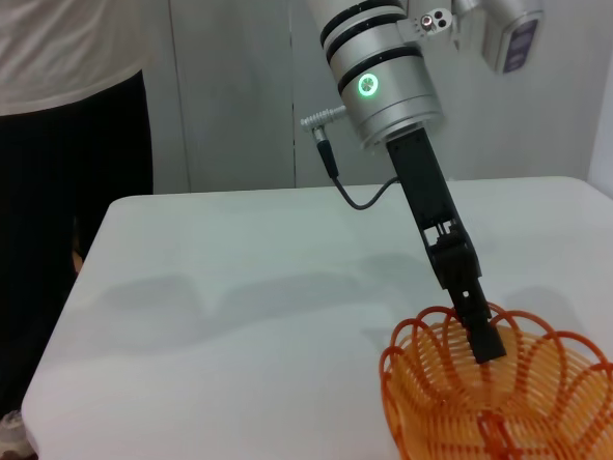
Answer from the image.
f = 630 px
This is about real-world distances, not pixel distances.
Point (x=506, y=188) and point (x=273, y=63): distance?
Close to 4.3 feet.
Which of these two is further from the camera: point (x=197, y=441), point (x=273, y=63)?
The more distant is point (x=273, y=63).
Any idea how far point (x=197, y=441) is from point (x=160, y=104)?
I get 5.7 feet.
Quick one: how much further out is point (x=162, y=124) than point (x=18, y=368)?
Just about 2.4 feet.
